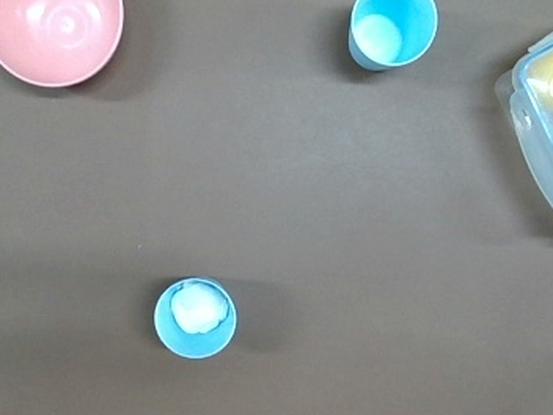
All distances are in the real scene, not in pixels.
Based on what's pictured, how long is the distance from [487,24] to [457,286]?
27.2 centimetres

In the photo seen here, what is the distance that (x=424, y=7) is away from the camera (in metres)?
0.58

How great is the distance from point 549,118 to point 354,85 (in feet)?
0.62

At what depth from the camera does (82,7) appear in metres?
0.62

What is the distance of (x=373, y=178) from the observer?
64.7cm

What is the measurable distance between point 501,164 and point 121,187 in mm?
399

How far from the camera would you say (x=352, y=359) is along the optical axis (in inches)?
25.80

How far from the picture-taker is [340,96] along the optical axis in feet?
2.10

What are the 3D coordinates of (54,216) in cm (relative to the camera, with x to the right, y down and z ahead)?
(-23.4, 1.0, 63.6)

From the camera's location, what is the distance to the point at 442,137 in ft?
2.12

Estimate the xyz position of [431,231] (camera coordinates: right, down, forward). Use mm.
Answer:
(164, 27, 652)

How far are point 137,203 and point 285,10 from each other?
0.810ft

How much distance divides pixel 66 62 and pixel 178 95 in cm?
11.4

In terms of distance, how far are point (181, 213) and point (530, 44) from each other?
39.8 cm

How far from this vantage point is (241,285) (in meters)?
0.65

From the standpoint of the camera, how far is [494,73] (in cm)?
64.6

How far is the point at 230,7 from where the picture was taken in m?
0.63

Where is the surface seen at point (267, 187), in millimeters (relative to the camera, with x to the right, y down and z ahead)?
(-9, -19, 643)
